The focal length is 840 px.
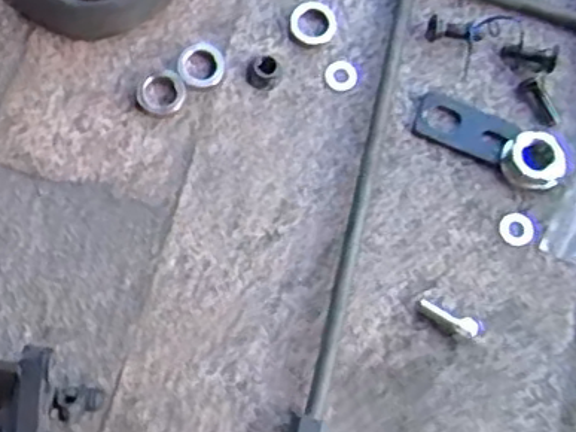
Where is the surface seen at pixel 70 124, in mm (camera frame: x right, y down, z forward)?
(-108, -45, 406)

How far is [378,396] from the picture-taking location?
400mm

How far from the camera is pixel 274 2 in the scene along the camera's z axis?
1.420ft

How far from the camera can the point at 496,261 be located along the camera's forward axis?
420 millimetres

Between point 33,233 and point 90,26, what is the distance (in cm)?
10.5

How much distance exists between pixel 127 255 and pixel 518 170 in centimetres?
19.4

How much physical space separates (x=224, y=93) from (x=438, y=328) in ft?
0.501

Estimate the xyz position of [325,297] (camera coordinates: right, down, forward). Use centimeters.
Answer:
(1.7, 3.8, 40.3)

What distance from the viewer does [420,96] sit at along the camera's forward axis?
0.430 meters

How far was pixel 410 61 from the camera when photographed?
1.424 feet

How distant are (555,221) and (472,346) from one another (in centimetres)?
7.4

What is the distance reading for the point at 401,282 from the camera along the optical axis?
16.25 inches

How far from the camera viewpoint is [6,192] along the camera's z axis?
0.396 metres

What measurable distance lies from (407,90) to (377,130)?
2.7cm

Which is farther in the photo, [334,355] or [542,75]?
[542,75]

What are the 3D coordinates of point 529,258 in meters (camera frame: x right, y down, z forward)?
(0.115, 0.020, 0.423)

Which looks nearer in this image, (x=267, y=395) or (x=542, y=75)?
(x=267, y=395)

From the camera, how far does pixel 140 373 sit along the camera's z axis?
38.7 cm

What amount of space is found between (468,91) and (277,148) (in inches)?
4.02

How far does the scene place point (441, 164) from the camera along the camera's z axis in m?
0.426
